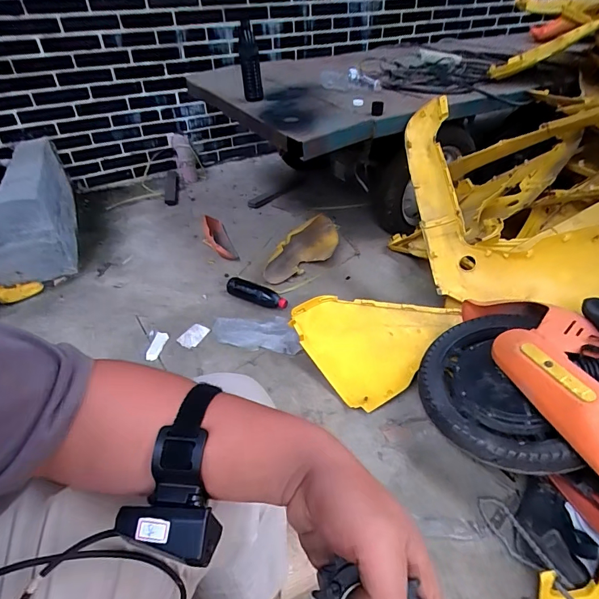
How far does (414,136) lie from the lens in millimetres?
1217

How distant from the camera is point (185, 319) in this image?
50.29 inches

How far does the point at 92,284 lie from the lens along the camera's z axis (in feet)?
4.626

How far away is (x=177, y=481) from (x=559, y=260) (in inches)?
40.40

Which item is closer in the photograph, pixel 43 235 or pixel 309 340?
pixel 309 340

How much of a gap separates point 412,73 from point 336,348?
3.746 feet

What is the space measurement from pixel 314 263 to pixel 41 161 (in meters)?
1.306

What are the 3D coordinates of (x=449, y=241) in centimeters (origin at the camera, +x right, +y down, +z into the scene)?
(42.0, -16.1, 108.7)

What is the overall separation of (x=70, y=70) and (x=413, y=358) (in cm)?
169.7

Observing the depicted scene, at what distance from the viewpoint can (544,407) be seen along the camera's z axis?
0.704m

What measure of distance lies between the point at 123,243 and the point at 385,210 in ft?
3.707

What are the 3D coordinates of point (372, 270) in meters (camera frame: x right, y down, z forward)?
(0.272, -0.109, 1.447)

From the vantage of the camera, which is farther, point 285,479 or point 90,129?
point 90,129

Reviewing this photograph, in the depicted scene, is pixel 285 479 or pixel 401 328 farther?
pixel 401 328

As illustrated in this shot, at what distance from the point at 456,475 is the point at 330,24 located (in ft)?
7.813

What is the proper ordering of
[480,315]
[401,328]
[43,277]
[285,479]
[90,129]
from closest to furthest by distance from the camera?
[285,479] → [480,315] → [401,328] → [43,277] → [90,129]

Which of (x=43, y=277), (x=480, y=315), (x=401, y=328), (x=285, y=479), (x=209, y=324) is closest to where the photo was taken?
(x=285, y=479)

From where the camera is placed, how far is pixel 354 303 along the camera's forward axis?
1.100 metres

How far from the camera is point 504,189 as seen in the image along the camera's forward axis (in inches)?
54.15

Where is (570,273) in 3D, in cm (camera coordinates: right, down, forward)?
(66.8, -6.5, 95.6)

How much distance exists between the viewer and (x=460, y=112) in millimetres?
1289

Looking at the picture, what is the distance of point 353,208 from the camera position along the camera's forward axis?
5.585 ft

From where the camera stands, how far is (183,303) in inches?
52.00
